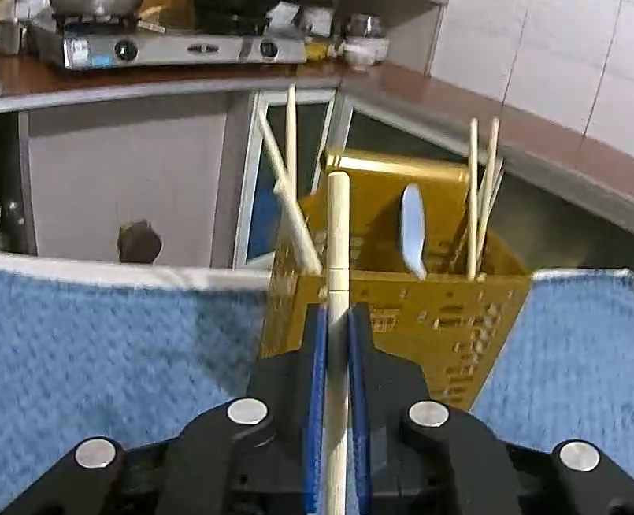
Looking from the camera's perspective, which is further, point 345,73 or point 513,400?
point 345,73

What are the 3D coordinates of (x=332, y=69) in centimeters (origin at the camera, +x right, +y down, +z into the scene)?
(4.7, -58.8, 145.2)

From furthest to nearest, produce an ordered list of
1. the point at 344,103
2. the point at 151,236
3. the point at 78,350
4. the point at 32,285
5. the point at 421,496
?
the point at 344,103 > the point at 151,236 > the point at 32,285 > the point at 78,350 > the point at 421,496

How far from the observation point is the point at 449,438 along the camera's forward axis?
0.233 feet

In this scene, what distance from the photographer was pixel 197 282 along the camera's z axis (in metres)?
0.427

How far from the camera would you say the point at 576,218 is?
1042 mm

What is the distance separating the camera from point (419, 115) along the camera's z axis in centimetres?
122.1

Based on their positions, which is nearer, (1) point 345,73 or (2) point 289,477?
(2) point 289,477

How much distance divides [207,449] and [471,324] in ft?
0.821

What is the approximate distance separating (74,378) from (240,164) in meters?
1.040

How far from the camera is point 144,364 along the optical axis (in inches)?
13.15

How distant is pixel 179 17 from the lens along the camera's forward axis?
1.280 metres

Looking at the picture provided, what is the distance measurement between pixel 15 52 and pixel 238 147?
0.689 m

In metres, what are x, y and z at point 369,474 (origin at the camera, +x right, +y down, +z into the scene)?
(0.008, 0.034, 0.070)

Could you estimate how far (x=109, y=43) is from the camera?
0.899 m

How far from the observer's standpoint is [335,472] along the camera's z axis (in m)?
0.125

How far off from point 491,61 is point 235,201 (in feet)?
3.455

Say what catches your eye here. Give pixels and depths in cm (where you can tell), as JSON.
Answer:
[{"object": "chopstick", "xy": [334, 454]}, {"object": "yellow holder", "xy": [399, 305], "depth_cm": 27.1}]
